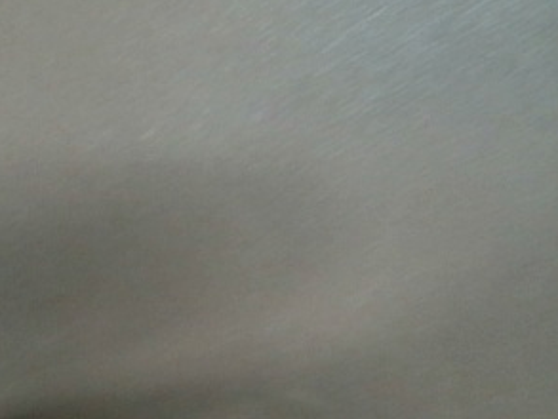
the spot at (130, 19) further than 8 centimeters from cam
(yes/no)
yes
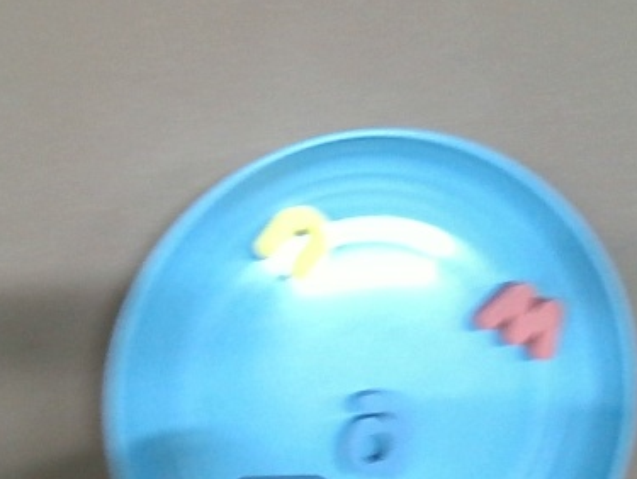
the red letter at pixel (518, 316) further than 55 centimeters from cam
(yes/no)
no
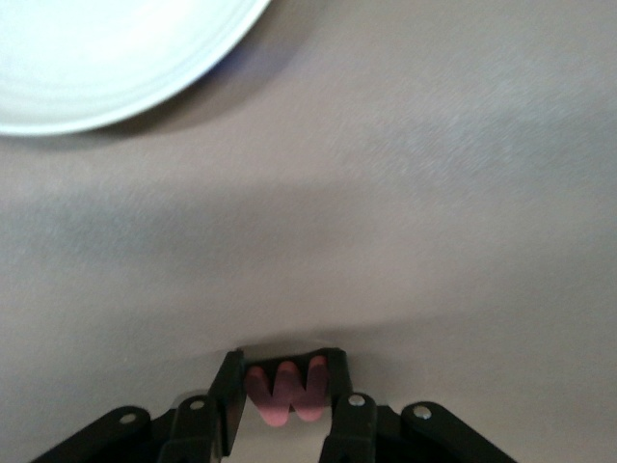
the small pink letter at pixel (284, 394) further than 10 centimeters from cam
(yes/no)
yes
